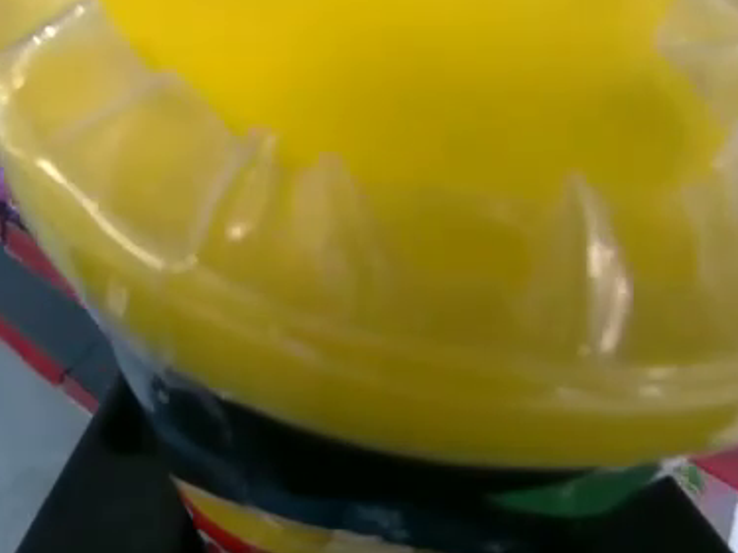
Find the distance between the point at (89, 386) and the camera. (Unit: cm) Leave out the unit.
113.4
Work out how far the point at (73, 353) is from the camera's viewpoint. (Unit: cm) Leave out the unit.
116.4
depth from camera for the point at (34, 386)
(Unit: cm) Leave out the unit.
119.0
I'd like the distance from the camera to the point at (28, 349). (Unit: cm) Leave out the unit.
116.7
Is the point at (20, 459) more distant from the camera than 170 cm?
No
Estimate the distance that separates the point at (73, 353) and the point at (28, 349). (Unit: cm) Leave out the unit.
9.3
